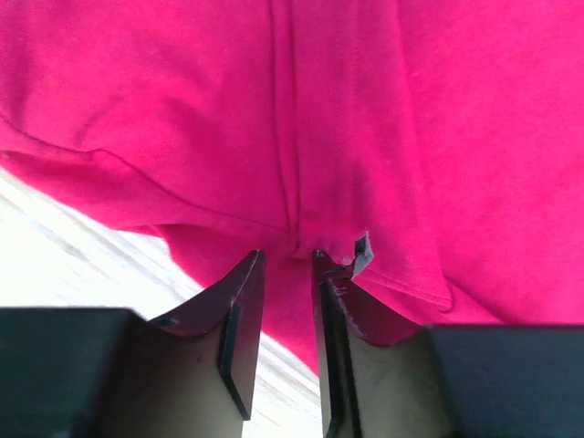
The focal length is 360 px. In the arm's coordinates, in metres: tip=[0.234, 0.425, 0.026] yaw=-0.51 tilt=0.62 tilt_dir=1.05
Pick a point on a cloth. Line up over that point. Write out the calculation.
Cloth: pixel (225, 128)
Spot straight below the gripper: (286, 259)
Offset right in the image ≈ -0.024 m
Offset up in the image ≈ 0.054 m
Image right, in the arm's axes = (cos(yaw), sin(yaw)) = (cos(-0.51), sin(-0.51)) = (0.873, -0.488)
Image up, in the arm's axes = (-sin(yaw), cos(yaw)) = (0.488, 0.873)
Move = offset right · image right + offset up · image up = -0.024 · (0.873, -0.488) + 0.054 · (0.488, 0.873) = (0.005, 0.059) m
New position = tip + move = (0.234, 0.425) + (0.005, 0.059) = (0.239, 0.484) m
Length of the move = √(0.005² + 0.059²) = 0.059 m
Lined up to begin with (within 0.02 m)? 0.059 ≥ 0.02, so no
